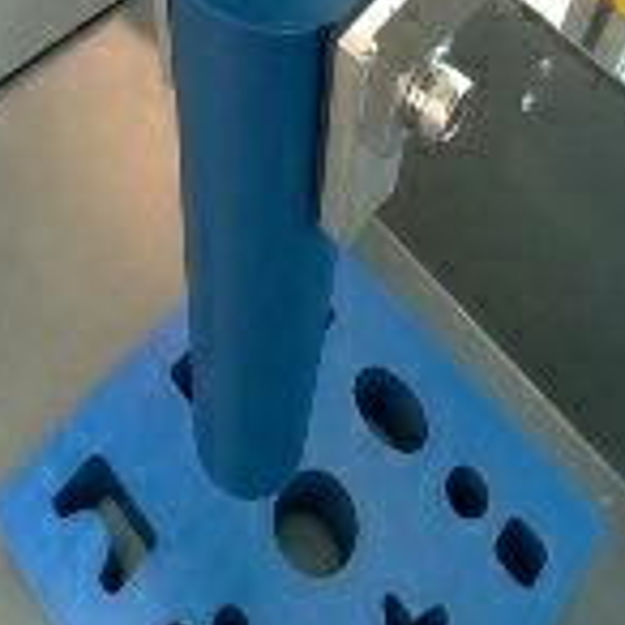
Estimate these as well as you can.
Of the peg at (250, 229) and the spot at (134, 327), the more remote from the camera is the spot at (134, 327).
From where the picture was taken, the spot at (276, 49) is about 4.3 inches away.
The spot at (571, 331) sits 16.5 inches from the camera.
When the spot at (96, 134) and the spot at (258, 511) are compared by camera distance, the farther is the spot at (96, 134).
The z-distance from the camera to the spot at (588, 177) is 14.6 inches.
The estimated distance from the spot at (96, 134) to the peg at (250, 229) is 15.0 inches.
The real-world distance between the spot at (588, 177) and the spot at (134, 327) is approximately 10.8 inches.
